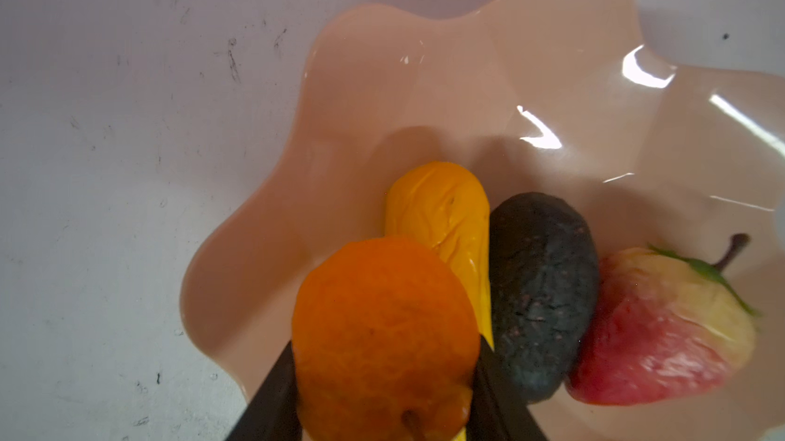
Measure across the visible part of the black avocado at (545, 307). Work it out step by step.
Actual size ≈ 8.6 cm
Edge pixels: (539, 192), (551, 395)
Apparent size = √((551 − 539)² + (395 − 192)²) = 203 px
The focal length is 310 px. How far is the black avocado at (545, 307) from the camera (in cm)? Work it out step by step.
Distance = focal length × actual size / apparent size = 310 × 8.6 / 203 = 13.1 cm
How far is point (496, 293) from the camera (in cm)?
13.5
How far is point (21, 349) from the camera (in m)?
0.16
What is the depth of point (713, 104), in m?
0.14
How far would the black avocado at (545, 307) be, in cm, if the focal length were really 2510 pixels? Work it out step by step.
Distance = focal length × actual size / apparent size = 2510 × 8.6 / 203 = 106.3 cm
